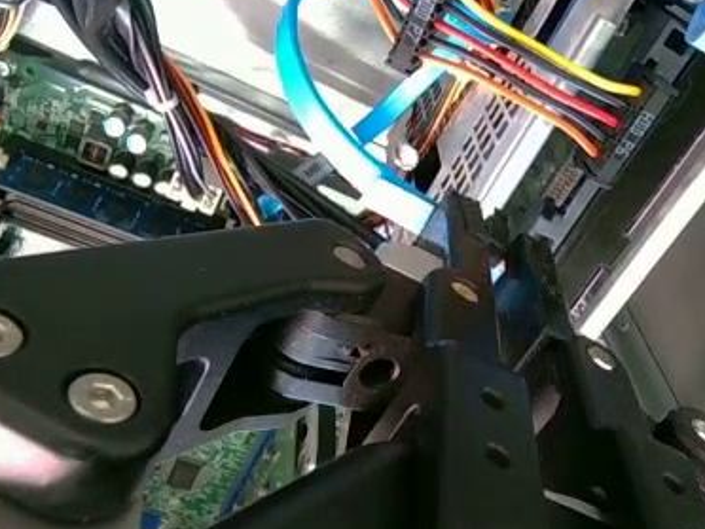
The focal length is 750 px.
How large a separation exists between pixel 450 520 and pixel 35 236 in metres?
0.30

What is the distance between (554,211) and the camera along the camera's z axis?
0.567 ft

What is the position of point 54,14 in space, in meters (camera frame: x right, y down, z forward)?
(-0.108, -0.091, 0.289)

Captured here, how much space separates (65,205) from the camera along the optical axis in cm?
29.4

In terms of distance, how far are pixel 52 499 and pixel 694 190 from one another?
148 mm

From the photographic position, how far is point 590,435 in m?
0.10

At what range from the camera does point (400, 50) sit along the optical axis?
0.15 metres

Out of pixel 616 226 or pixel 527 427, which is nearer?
pixel 527 427

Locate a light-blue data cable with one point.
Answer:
(326,122)

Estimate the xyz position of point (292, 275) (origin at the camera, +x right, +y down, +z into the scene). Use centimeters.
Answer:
(-0.8, 0.2, 10.1)

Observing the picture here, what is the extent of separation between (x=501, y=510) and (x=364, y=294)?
43 mm

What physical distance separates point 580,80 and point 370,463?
10.0 cm

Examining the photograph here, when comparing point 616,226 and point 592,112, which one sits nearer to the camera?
point 592,112

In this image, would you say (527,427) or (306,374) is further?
(306,374)

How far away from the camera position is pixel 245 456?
0.40 m

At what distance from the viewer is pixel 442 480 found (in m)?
0.07

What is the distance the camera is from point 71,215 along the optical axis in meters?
0.29

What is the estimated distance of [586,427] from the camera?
10.3 centimetres
